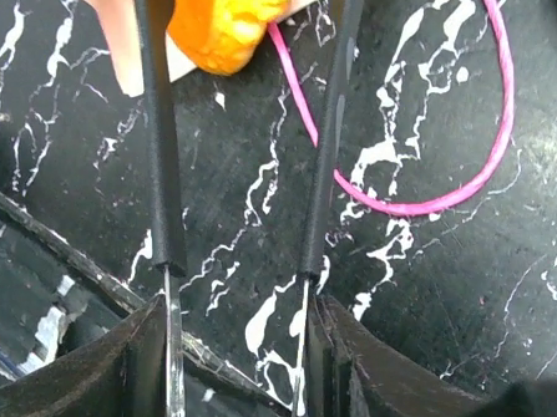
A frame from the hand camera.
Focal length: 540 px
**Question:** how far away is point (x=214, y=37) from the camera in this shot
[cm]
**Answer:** About 20.5 cm.

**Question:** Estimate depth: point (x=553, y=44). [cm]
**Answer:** 18.6 cm.

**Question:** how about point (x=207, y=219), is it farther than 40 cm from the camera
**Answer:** no

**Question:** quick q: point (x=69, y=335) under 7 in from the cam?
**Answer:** no

